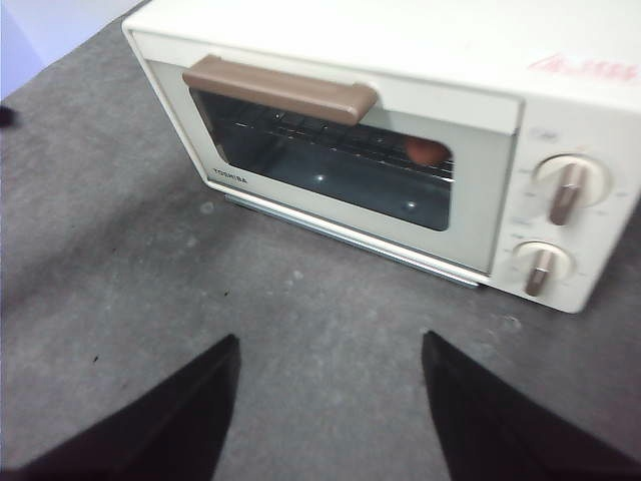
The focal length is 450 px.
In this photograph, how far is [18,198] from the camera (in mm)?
551

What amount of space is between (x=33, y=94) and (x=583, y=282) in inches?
31.04

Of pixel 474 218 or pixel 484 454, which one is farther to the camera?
pixel 474 218

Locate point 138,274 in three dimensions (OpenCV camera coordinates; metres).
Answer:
(-0.188, 0.035, 0.449)

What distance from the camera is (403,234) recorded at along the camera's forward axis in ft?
1.199

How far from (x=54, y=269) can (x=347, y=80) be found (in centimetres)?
37.9

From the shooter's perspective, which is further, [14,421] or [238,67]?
[14,421]

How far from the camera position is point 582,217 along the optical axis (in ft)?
0.841

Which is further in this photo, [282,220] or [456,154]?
[282,220]

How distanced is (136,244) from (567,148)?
1.336 ft

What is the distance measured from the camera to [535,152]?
9.44 inches

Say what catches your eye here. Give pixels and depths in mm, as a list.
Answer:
- egg [428, 151]: 325 mm
- oven [401, 130]: 279 mm

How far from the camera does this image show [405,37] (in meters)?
0.261

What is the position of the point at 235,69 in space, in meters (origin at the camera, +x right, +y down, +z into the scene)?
(-0.060, -0.109, 0.292)

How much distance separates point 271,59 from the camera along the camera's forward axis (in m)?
0.285

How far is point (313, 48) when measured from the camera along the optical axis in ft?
0.886

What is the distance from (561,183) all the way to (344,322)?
0.207 meters

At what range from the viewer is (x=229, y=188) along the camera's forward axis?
460 mm
